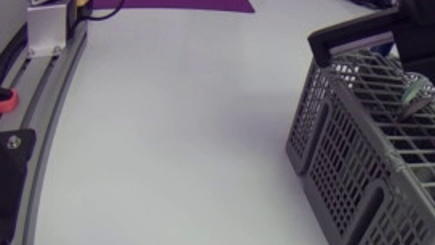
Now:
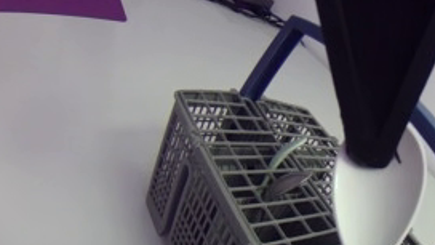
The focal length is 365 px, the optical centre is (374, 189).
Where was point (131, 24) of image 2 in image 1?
[260, 16]
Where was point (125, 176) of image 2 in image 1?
[267, 130]
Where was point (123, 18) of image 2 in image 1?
[252, 11]
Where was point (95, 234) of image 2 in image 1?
[237, 171]
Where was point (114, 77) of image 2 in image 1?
[250, 56]
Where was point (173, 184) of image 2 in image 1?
[313, 124]
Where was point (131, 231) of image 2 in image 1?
[272, 171]
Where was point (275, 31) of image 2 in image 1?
hidden
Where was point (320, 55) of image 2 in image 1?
out of view
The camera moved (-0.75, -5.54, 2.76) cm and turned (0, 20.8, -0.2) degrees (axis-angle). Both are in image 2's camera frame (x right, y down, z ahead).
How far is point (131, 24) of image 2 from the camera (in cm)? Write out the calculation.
Match in image 1: (260, 16)
Lens distortion: too large to triangulate
Depth ≈ 50.6 cm
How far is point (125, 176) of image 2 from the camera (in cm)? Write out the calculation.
Match in image 1: (267, 130)
Lens distortion: too large to triangulate
Depth ≈ 29.9 cm
